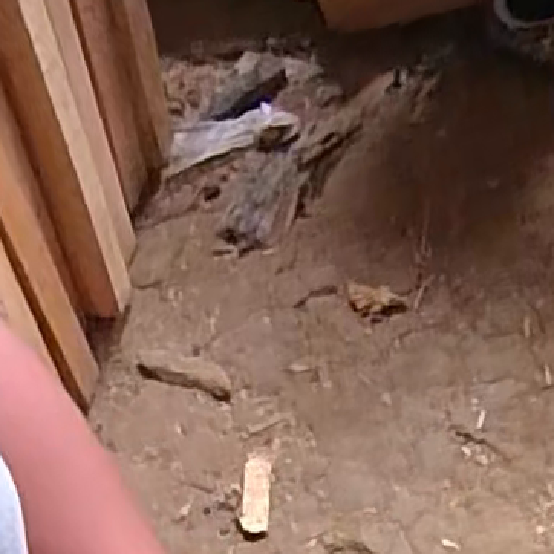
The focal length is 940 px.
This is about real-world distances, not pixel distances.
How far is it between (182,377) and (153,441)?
0.197ft

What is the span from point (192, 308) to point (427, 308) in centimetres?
20.0

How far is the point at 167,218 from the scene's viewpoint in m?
0.897

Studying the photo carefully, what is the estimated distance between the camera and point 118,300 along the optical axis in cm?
77.6

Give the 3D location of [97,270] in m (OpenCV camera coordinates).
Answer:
(-0.134, -0.003, 0.741)

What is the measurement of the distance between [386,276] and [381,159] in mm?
152

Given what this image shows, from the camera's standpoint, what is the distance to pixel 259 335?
2.556 ft

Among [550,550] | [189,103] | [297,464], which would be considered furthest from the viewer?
[189,103]

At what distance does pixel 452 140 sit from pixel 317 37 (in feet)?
0.708

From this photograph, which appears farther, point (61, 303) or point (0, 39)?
point (61, 303)

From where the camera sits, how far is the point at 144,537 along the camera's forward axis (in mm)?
320

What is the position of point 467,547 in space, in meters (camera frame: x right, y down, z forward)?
(0.133, 0.189, 0.633)

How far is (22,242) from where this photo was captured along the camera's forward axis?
0.696 m

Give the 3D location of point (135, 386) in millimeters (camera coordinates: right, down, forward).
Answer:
(-112, 88, 767)

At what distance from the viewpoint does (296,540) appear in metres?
0.656

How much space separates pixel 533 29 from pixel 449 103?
0.107m

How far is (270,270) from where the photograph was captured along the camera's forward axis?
0.825m

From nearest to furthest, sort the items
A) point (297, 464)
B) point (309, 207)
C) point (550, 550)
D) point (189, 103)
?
point (550, 550) < point (297, 464) < point (309, 207) < point (189, 103)

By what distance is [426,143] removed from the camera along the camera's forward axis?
0.908 m

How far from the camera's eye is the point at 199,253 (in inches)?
33.72

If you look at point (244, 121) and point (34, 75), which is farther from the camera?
point (244, 121)

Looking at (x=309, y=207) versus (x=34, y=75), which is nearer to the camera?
(x=34, y=75)

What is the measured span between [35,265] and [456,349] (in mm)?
324
